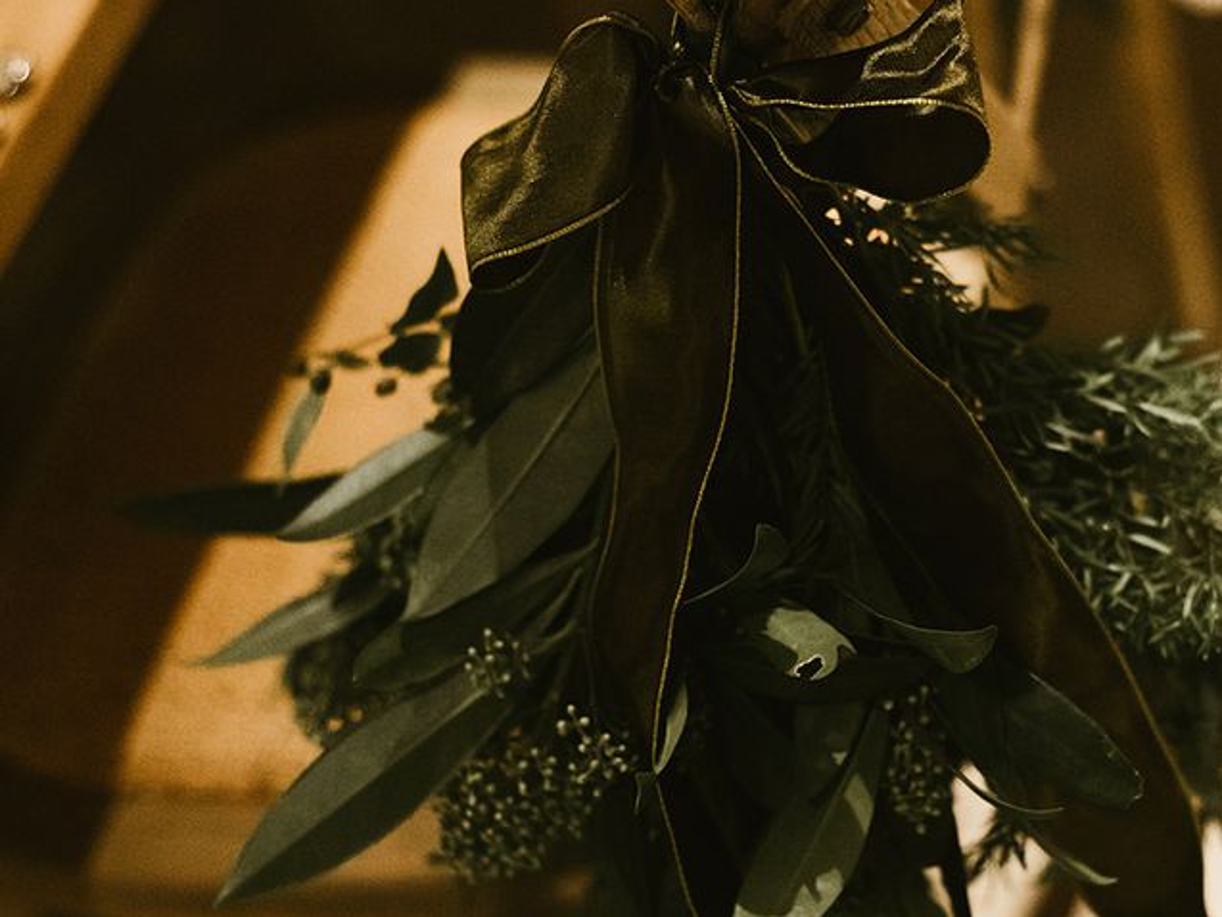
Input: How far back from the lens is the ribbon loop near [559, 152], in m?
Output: 0.627 meters
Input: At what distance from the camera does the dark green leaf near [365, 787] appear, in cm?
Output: 72.1 centimeters
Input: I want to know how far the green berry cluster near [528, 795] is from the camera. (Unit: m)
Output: 0.719 meters
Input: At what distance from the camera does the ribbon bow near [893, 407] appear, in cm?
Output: 66.6 centimeters
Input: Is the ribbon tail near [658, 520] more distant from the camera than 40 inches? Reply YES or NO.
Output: NO
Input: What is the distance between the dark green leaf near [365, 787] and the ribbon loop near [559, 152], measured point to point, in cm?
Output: 20.1 centimeters
